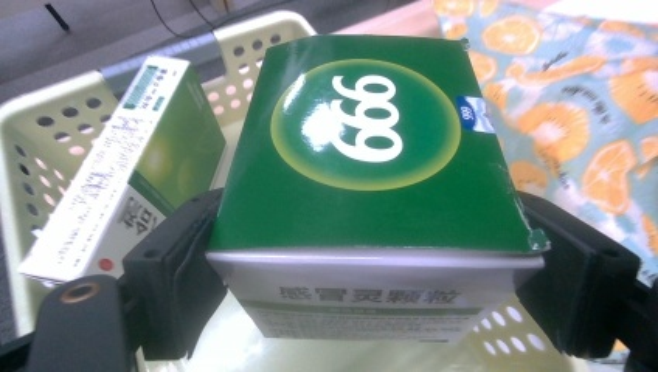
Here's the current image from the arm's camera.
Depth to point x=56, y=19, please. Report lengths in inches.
Roughly 51 inches.
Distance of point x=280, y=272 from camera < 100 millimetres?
Yes.
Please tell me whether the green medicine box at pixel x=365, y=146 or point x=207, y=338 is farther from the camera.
Point x=207, y=338.
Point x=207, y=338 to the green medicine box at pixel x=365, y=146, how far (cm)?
Roughly 20 centimetres.
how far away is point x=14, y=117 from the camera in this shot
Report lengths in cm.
Roughly 20 centimetres.
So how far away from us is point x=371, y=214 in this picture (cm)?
Roughly 7 centimetres.
